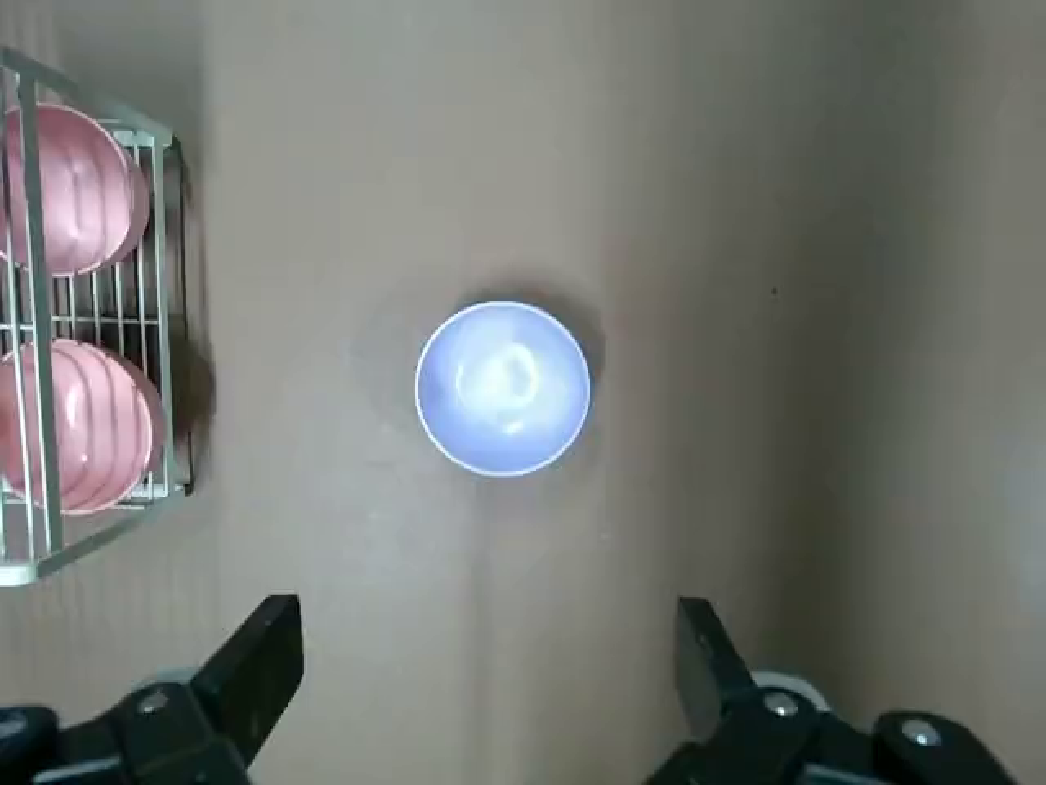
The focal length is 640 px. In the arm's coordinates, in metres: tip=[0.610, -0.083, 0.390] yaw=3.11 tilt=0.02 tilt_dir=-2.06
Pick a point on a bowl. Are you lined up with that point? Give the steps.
Bowl: pixel (502, 385)
Where the gripper would land: (519, 414)
Offset right in the image ≈ -0.014 m
Offset up in the image ≈ 0.025 m
Image right, in the arm's axes = (cos(yaw), sin(yaw)) = (cos(3.11), sin(3.11)) = (-1.000, 0.032)
Image up, in the arm's axes = (-sin(yaw), cos(yaw)) = (-0.032, -1.000)
Move = offset right × image right + offset up × image up = -0.014 × (-1.000, 0.032) + 0.025 × (-0.032, -1.000) = (0.013, -0.025) m
Goal = tip + move = (0.610, -0.083) + (0.013, -0.025) = (0.623, -0.108) m
Length of the move = √(0.013² + (-0.025)²) = 0.028 m
Lined up (within 0.02 m)? 0.028 ≥ 0.02, so no
